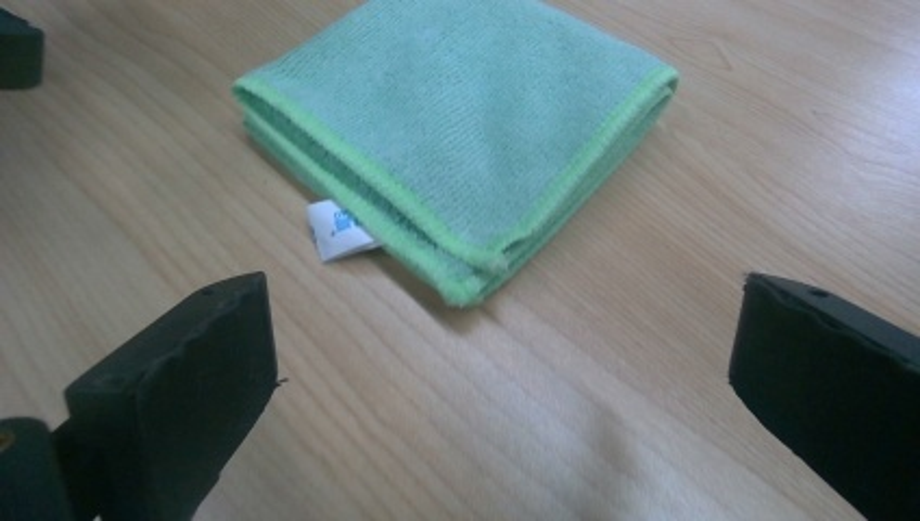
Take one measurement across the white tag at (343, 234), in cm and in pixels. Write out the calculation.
Real span: about 1.8 cm
Endpoints: (334, 204), (349, 254)
Span in the image = sqrt((349 - 334)^2 + (254 - 204)^2) = 52 px
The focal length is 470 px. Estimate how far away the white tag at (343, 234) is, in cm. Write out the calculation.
Distance = focal length * real span / span in the image = 470 * 1.8 / 52 = 16.3 cm
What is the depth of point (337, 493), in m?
0.128
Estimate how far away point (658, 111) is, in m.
0.174
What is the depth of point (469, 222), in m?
0.149
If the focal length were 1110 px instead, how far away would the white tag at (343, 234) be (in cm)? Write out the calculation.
Distance = focal length * real span / span in the image = 1110 * 1.8 / 52 = 38.4 cm
